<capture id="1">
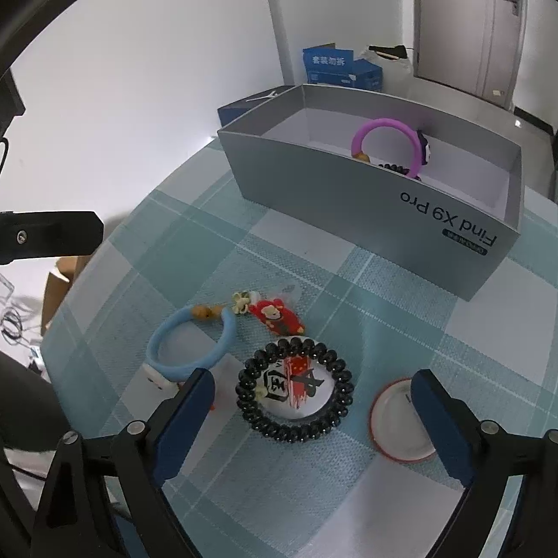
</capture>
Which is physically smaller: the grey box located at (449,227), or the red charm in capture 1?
The red charm.

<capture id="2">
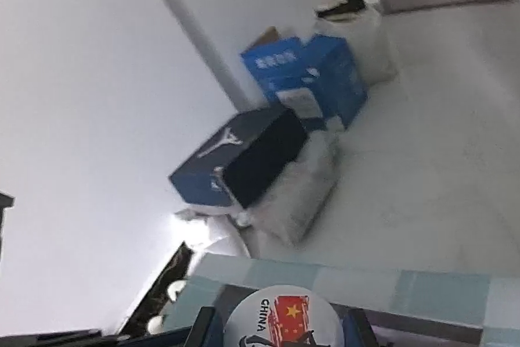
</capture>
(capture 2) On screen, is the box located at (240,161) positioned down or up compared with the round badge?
Up.

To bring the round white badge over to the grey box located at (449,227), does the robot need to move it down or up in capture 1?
Up.

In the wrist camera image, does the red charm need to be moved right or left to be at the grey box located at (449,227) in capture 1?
Right.

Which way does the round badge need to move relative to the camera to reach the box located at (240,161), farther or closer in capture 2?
Farther.

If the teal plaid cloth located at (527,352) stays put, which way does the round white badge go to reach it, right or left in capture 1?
Right.

